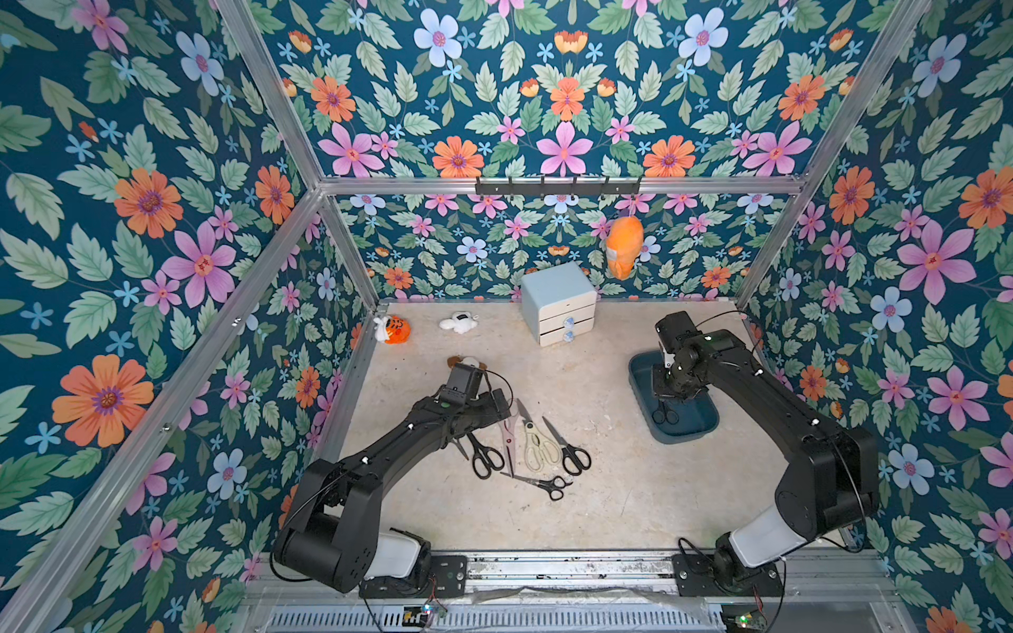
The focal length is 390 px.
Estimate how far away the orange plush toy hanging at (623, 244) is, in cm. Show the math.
Edge pixels: (610, 270), (636, 218)
Actual span: about 15.0 cm
Span in the image = sqrt((636 - 610)^2 + (270 - 218)^2) = 58 px
Distance from the camera = focal length * actual span / span in the image = 390 * 15.0 / 58 = 100.9 cm
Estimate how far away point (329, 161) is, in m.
0.92
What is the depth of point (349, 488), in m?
0.47
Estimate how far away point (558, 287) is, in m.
1.05
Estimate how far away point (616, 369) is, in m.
1.06
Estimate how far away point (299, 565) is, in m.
0.43
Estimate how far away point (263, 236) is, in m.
0.80
